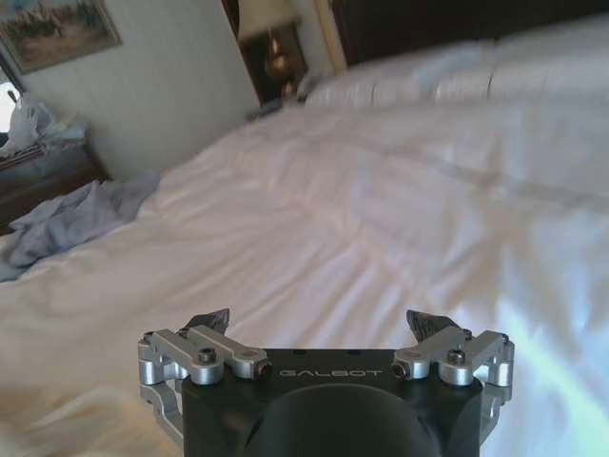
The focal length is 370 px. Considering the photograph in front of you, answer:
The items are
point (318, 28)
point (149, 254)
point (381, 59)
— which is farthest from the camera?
point (318, 28)

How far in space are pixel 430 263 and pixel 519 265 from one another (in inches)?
3.73

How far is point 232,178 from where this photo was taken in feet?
3.568

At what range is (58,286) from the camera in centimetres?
82.1

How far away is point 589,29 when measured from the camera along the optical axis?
0.948 m

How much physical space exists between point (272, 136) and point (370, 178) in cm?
66.9

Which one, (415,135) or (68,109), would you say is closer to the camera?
(415,135)

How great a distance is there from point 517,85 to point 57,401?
3.550 feet

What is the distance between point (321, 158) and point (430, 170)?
0.275 m

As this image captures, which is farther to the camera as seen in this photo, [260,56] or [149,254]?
[260,56]

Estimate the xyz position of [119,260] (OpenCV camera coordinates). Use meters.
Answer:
(-0.408, 0.065, 0.838)

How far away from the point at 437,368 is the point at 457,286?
284 mm

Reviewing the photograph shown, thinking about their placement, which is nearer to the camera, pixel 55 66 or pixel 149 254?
pixel 149 254

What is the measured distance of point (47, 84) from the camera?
294.5cm

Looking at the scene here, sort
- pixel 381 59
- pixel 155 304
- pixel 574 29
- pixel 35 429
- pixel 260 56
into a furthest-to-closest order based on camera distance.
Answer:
pixel 260 56
pixel 381 59
pixel 574 29
pixel 155 304
pixel 35 429

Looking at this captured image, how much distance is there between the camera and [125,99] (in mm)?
3215

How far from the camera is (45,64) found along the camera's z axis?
9.531 feet

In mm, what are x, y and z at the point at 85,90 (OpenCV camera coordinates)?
(-1787, -1171, 3071)

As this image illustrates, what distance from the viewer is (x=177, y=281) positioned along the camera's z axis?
0.665m

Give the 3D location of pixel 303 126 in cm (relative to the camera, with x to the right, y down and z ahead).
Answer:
(0.9, -33.6, 118.5)

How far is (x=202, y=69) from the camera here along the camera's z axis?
11.251 feet

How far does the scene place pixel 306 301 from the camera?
1.600 ft

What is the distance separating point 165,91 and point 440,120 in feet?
10.492
